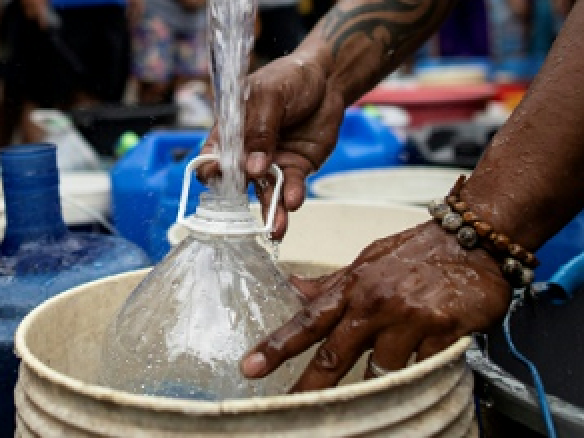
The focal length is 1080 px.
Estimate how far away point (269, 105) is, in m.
0.957
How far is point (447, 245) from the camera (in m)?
0.750
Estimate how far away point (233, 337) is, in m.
0.767
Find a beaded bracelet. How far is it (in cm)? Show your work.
Location: (483, 237)
Edges: (437, 199), (533, 279)
Span in the image = √((533 − 437)² + (279 − 199)²) = 125 px
True span ≈ 8.6 cm
Depth = focal length × true span ÷ span in the image = 1080 × 8.6 ÷ 125 = 74.3 cm
